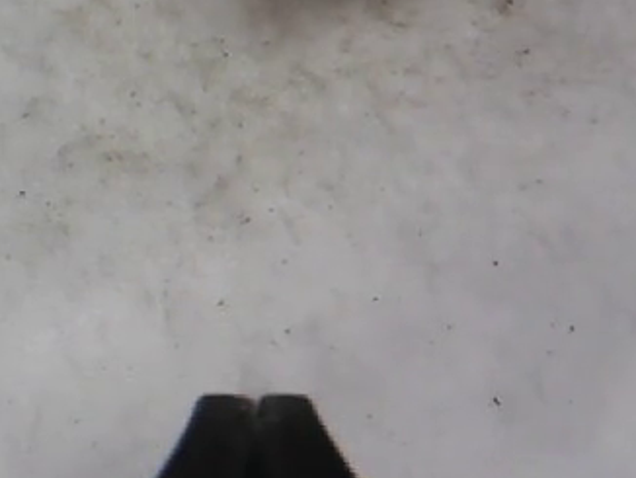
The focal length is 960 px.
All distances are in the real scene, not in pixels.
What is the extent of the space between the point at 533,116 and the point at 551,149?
1.4 centimetres

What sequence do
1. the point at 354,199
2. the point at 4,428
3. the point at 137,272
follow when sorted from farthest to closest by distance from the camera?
the point at 354,199, the point at 137,272, the point at 4,428

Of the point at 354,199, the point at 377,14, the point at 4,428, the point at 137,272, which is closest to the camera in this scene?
the point at 4,428

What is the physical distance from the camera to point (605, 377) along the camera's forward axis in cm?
32.5

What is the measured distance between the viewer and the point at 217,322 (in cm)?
29.4

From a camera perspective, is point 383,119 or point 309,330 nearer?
point 309,330

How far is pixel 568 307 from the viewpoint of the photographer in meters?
0.33

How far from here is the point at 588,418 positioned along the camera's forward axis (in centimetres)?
31.8

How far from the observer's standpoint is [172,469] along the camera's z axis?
0.316 feet

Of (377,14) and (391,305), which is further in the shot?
(377,14)

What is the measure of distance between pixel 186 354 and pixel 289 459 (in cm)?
19.3

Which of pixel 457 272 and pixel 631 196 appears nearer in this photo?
pixel 457 272

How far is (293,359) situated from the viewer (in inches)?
11.70

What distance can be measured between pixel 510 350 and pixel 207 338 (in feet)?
0.32

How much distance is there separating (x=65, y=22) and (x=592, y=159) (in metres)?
0.19

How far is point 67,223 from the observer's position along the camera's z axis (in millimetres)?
292

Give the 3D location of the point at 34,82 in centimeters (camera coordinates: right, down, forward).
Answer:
(-9.2, -5.1, 30.5)

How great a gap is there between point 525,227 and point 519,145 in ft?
0.10

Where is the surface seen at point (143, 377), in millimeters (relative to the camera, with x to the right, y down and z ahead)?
(-51, 41, 282)

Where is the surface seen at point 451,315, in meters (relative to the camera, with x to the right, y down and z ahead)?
(0.043, 0.024, 0.318)

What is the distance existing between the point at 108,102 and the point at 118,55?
0.02 m

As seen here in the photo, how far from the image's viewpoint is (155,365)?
0.28 meters

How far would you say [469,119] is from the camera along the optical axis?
347 millimetres
